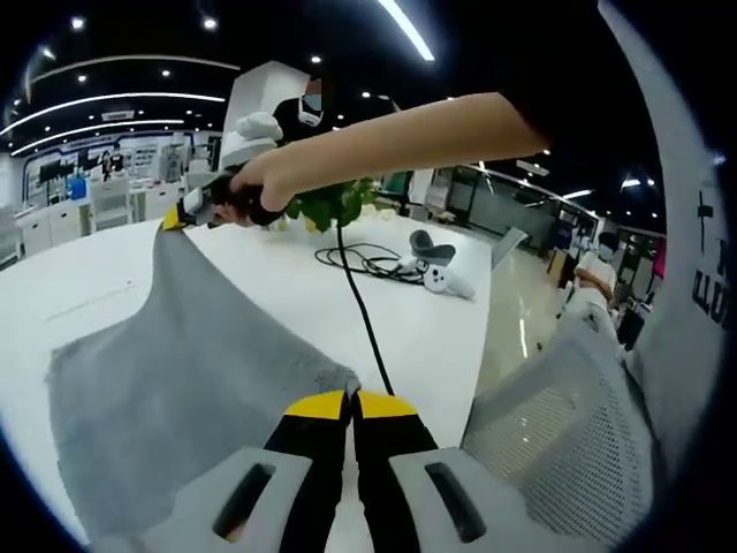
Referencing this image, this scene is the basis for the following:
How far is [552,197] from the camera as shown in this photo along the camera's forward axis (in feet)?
14.82

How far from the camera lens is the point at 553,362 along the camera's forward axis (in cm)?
19.5

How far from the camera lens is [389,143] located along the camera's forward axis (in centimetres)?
17.0

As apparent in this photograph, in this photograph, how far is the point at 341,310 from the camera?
430 millimetres

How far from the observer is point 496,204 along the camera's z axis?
5.32 meters

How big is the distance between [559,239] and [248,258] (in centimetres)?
669.2

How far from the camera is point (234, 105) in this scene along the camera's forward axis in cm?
271.1

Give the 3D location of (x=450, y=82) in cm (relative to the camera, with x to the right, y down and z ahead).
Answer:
(131.8, -291.9, 253.4)

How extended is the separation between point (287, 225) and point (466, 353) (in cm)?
74.5

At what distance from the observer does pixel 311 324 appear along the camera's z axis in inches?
14.74

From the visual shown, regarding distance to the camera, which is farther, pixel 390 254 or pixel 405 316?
pixel 390 254

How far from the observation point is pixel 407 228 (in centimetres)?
133.7

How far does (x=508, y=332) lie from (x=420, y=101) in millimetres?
3878

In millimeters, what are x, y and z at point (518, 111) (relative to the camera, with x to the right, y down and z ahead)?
(127, -137, 130)

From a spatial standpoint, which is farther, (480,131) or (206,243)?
(206,243)

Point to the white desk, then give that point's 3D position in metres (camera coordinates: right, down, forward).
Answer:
(426,334), at (0.113, 0.094, 0.406)

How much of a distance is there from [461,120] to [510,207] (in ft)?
21.25

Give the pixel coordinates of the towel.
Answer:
(196, 369)

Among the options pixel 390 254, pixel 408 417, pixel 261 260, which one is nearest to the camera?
pixel 408 417
